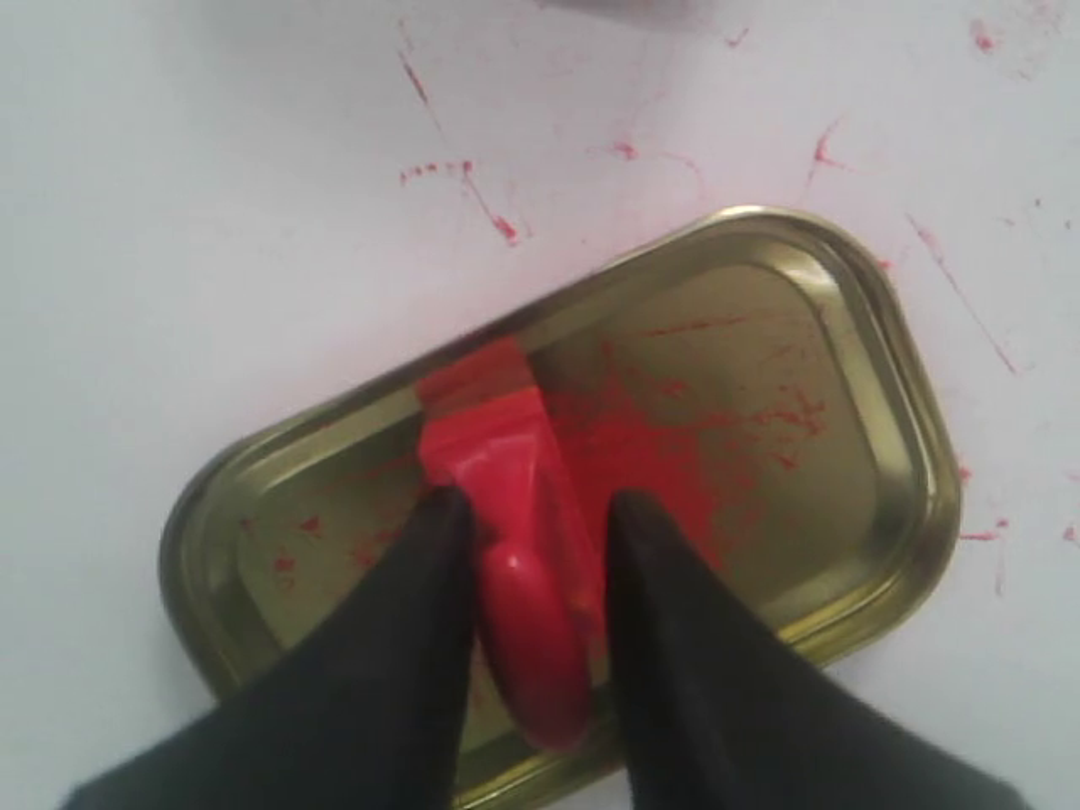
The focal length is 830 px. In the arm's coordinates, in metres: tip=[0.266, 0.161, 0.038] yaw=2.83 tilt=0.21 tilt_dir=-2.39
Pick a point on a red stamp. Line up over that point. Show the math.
Red stamp: pixel (498, 456)
Going straight down, the gripper lands at: (533, 590)
Gap right in the picture ≈ -0.005 m
Gap up in the picture ≈ 0.017 m
Picture right, in the arm's axes = (cos(yaw), sin(yaw)) = (cos(2.83), sin(2.83)) = (-0.952, 0.307)
Picture up, in the arm's axes = (-sin(yaw), cos(yaw)) = (-0.307, -0.952)
Move = gap right × picture right + gap up × picture up = -0.005 × (-0.952, 0.307) + 0.017 × (-0.307, -0.952) = (0.000, -0.018) m
Goal = tip + move = (0.266, 0.161) + (0.000, -0.018) = (0.266, 0.143) m
Distance to move = √(0.000² + (-0.018)²) = 0.018 m
Lined up before the move (within 0.02 m)? 0.018 < 0.02, so yes
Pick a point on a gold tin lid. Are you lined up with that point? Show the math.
Gold tin lid: pixel (810, 387)
Going straight down, the gripper lands at: (533, 590)
Gap right in the picture ≈ 0.057 m
Gap up in the picture ≈ 0.023 m
Picture right, in the arm's axes = (cos(yaw), sin(yaw)) = (cos(2.83), sin(2.83)) = (-0.952, 0.307)
Picture up, in the arm's axes = (-sin(yaw), cos(yaw)) = (-0.307, -0.952)
Move = gap right × picture right + gap up × picture up = 0.057 × (-0.952, 0.307) + 0.023 × (-0.307, -0.952) = (-0.061, -0.004) m
Goal = tip + move = (0.266, 0.161) + (-0.061, -0.004) = (0.205, 0.157) m
Distance to move = √((-0.061)² + (-0.004)²) = 0.061 m
Lined up (within 0.02 m)? 0.061 ≥ 0.02, so no
